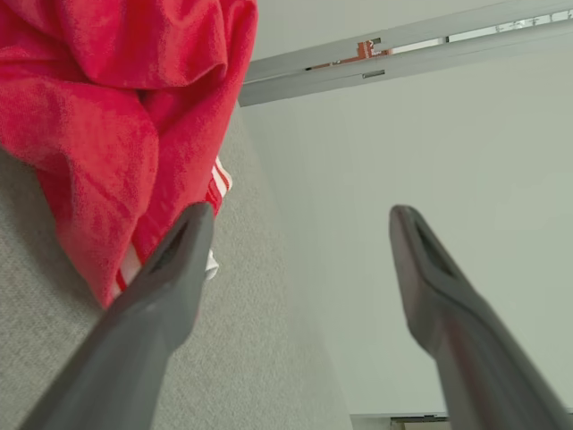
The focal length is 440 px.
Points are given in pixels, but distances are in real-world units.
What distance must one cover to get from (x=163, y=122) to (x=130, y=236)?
0.05 metres

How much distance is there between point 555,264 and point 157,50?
89.2cm

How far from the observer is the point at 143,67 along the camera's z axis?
158 mm

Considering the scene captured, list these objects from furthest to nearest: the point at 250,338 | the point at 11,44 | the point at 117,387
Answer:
the point at 250,338 > the point at 11,44 > the point at 117,387

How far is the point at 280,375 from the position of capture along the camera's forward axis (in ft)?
1.31

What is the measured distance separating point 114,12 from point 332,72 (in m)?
0.58

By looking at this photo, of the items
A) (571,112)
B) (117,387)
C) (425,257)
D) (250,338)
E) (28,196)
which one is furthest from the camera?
(571,112)

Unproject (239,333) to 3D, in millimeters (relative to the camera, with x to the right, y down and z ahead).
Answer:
(-35, 88, 326)

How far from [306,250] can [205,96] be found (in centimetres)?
75.0

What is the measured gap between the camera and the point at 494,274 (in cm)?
86.8

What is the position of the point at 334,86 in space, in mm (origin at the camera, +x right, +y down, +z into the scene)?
(79, -210, 699)

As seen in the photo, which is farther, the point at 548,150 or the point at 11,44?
the point at 548,150

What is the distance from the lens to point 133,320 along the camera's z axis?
7.2 centimetres

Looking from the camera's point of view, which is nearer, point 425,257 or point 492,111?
point 425,257

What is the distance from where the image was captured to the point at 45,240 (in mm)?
171

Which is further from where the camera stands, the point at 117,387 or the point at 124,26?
the point at 124,26

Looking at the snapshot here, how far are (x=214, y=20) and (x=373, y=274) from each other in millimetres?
808

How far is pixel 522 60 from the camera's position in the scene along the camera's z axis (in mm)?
630

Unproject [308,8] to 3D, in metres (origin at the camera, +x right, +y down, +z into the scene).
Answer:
(0.034, -0.309, 0.636)

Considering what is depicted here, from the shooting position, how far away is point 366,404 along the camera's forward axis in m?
1.20

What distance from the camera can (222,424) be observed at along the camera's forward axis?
28.8 centimetres

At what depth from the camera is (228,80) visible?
0.17m
